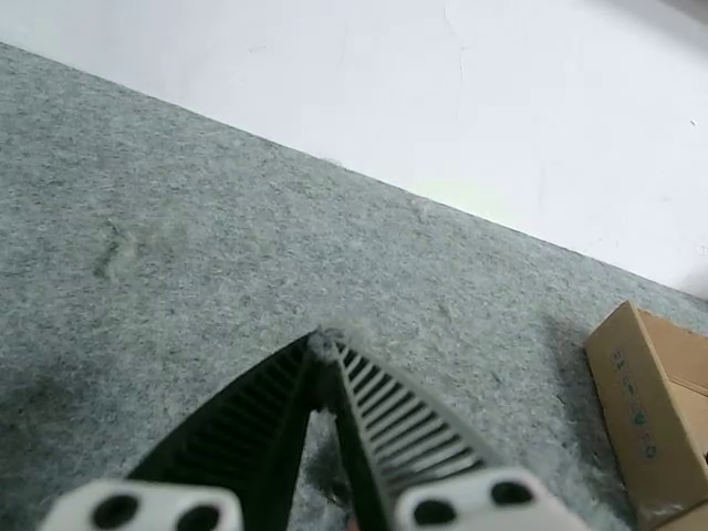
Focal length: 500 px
Pixel 165,309 is how far from the camera? 26.2cm.
Tell me which of pixel 639,479 and pixel 253,498 is more distant from the lens. Pixel 639,479.
in the picture how much farther away pixel 451,99 is than pixel 199,178 6.1cm.
Where along the depth axis is pixel 245,384, counting from the camera? 10.7cm.
How far is pixel 205,63 from me, looking through this camera? 41.0cm.
How far is pixel 199,178 from pixel 205,63? 11.3cm.
